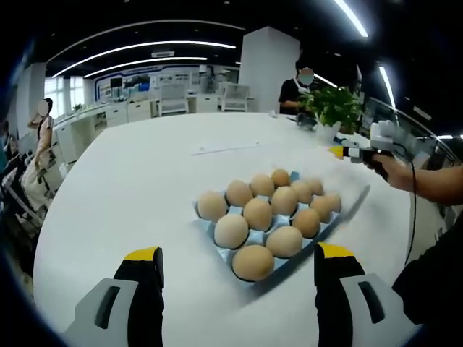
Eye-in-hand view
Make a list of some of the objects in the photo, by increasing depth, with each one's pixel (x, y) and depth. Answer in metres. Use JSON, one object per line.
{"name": "brown egg", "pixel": [251, 262], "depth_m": 0.129}
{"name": "brown egg", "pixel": [285, 241], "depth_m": 0.153}
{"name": "brown egg", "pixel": [231, 231], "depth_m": 0.167}
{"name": "blue egg tray", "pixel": [255, 236], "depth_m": 0.174}
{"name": "brown egg", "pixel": [307, 221], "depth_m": 0.180}
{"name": "brown egg", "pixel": [257, 212], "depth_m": 0.191}
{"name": "brown egg", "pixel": [212, 206], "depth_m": 0.202}
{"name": "brown egg", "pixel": [321, 204], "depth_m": 0.208}
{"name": "brown egg", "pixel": [284, 199], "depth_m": 0.213}
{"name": "brown egg", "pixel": [238, 193], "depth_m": 0.224}
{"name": "brown egg", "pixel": [333, 199], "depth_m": 0.229}
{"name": "brown egg", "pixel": [303, 191], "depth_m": 0.236}
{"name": "brown egg", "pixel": [261, 184], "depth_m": 0.248}
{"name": "brown egg", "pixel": [315, 184], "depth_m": 0.261}
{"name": "brown egg", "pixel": [280, 177], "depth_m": 0.271}
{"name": "green potted plant", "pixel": [334, 109], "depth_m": 0.594}
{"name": "white chair", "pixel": [173, 100], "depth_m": 2.026}
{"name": "white chair", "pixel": [234, 98], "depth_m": 2.539}

